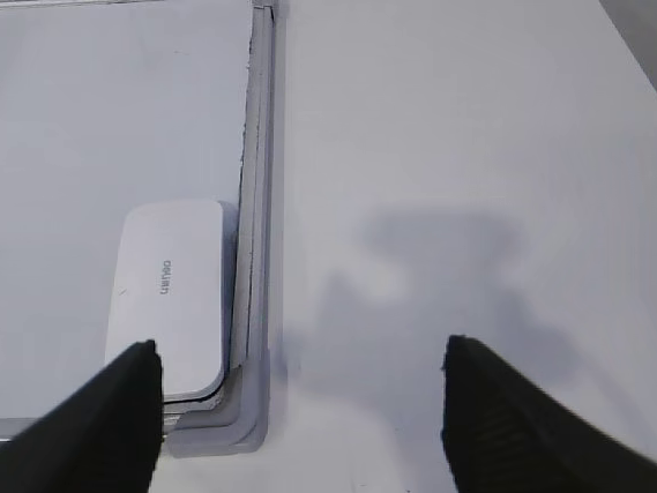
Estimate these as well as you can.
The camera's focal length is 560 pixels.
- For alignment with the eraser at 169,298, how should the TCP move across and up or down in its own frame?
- 7.1 cm to the left and 8.2 cm down
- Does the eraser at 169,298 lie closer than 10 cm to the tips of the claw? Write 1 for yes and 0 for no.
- 0
